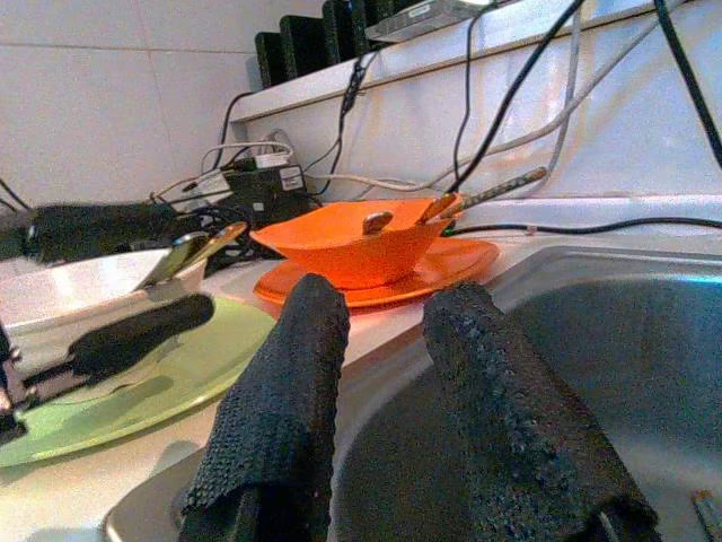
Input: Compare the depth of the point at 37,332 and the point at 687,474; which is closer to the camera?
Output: The point at 37,332.
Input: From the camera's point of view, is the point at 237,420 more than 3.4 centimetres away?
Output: Yes.
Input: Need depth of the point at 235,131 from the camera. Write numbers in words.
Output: Eighty-seven centimetres.
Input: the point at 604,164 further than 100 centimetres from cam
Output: No.
